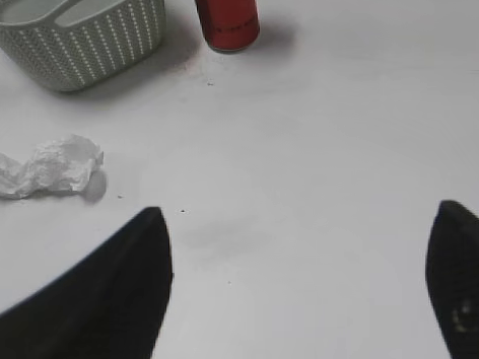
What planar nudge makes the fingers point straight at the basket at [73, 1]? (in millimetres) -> left by 167 / up by 12
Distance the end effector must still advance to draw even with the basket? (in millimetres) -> 296
